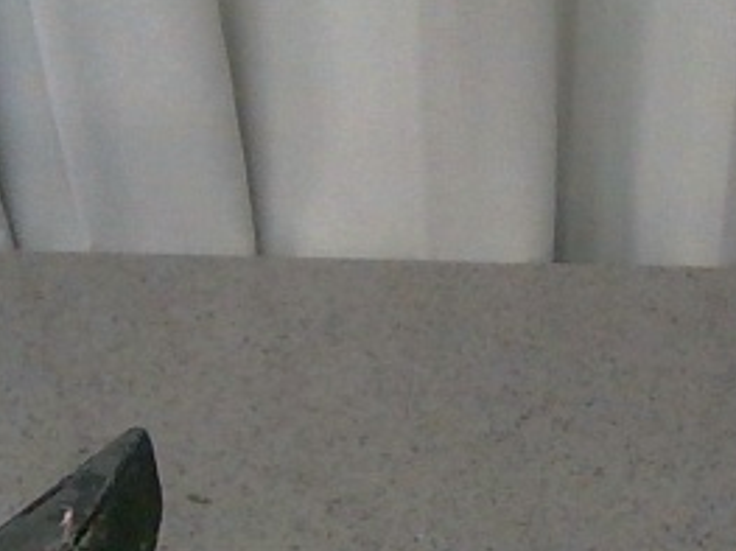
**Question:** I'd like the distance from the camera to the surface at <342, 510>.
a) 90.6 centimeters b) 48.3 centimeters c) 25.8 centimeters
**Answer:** b

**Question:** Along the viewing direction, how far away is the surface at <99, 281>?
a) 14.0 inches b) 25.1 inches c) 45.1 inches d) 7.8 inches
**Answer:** b

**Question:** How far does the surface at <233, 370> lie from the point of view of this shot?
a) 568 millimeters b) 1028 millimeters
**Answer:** a

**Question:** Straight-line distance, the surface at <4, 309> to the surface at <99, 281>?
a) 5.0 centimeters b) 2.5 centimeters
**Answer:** a

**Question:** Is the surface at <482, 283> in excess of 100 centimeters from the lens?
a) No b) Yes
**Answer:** a

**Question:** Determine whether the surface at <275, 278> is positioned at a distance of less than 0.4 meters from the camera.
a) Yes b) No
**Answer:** b

